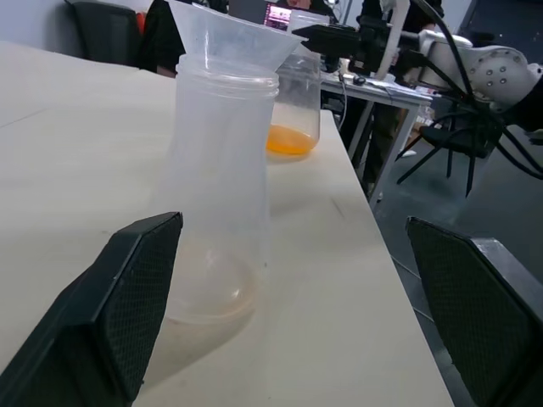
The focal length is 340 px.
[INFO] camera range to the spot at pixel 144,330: 7.2 cm
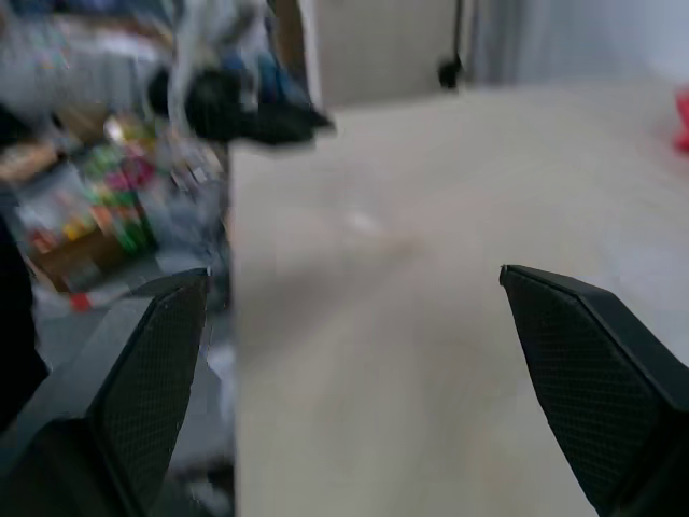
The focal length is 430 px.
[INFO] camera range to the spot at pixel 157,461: 7.0 cm
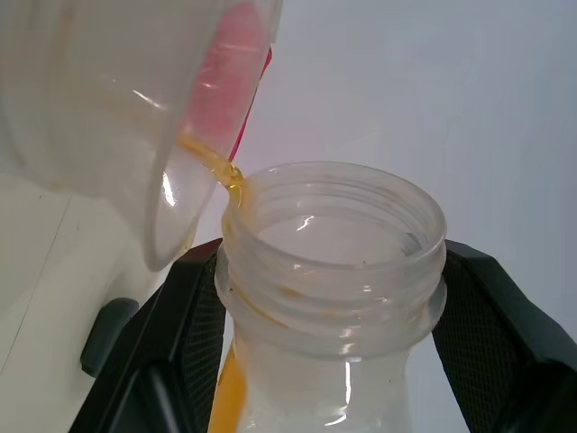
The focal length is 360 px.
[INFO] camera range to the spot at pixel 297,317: 7.0 cm
